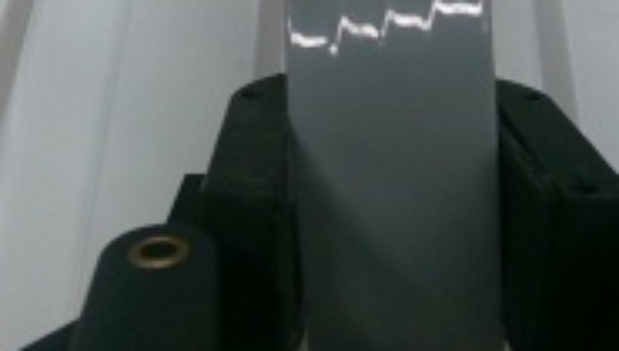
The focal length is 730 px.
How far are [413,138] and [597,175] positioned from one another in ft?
0.07

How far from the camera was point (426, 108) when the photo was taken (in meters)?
0.09

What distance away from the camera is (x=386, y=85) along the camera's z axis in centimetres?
9.1

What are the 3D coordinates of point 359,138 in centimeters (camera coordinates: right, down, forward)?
(0.6, -0.5, 9.2)

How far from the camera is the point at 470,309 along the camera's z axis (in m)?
0.09

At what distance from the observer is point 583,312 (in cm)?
7.9

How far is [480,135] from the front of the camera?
90 millimetres

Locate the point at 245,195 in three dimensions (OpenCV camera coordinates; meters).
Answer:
(-0.006, 0.002, 0.075)

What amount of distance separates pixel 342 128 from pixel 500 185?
2.1cm

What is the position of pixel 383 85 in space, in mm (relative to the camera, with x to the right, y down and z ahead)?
(9, -11, 91)

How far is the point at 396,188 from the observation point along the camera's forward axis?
0.301 ft

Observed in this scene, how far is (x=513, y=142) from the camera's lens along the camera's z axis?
0.292 ft

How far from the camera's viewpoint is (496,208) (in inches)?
3.57

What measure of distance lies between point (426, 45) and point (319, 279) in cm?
3.2

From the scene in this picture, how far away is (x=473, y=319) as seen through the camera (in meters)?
0.09

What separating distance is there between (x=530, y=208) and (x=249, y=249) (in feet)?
0.10

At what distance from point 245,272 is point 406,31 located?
0.04 metres

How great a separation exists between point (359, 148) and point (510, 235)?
0.02 m
